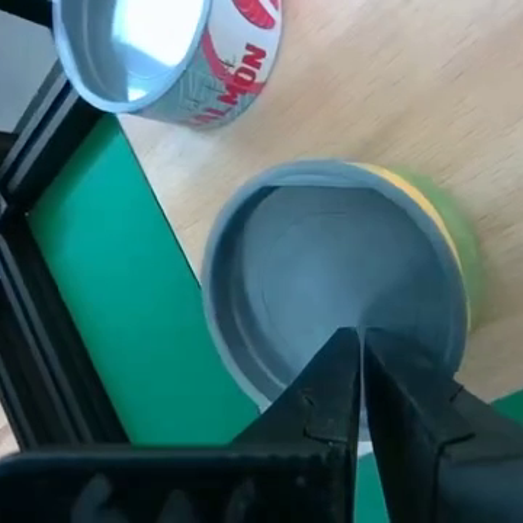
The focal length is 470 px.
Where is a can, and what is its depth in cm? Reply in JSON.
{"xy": [134, 55], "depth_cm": 15.7}
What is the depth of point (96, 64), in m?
0.161
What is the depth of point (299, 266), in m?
0.129
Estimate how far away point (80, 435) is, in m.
0.266
